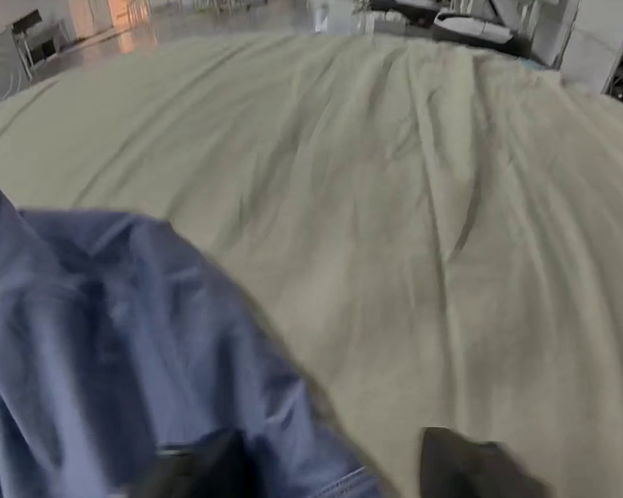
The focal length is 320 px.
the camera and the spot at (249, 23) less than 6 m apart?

yes

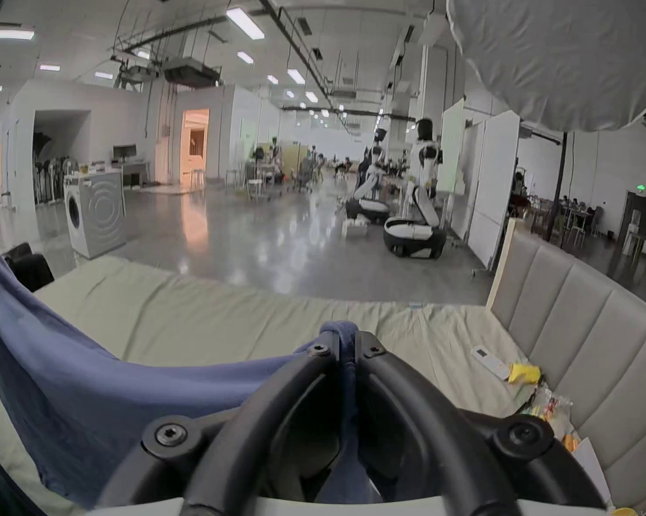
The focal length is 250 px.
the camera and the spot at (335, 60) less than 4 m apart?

no

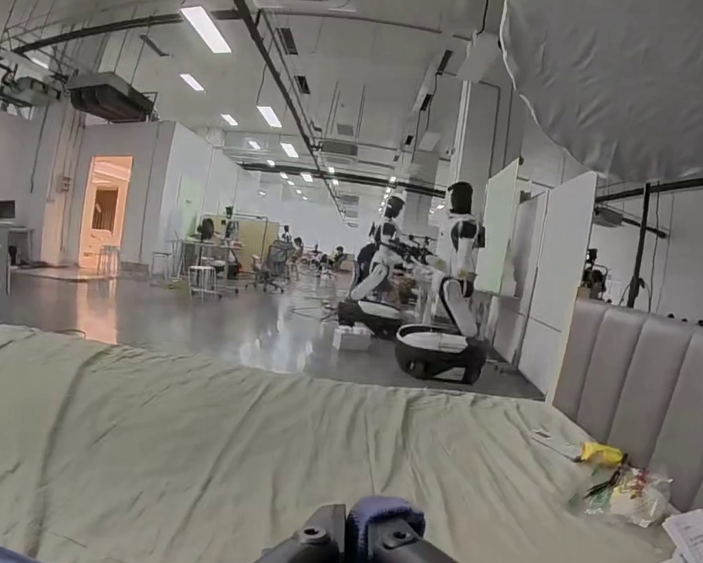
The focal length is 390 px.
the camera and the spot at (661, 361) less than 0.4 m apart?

no

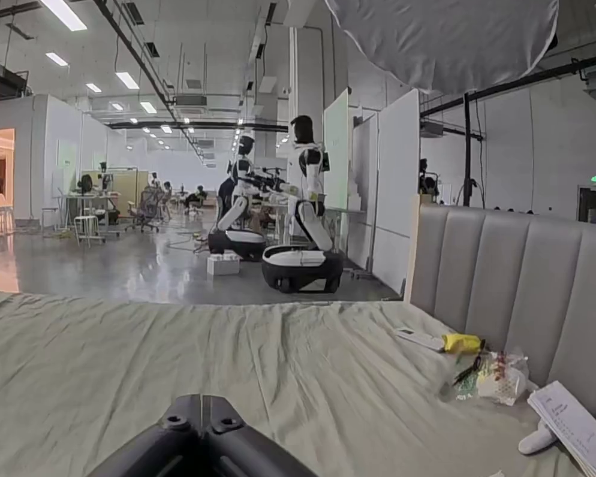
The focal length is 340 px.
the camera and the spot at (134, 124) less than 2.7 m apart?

no

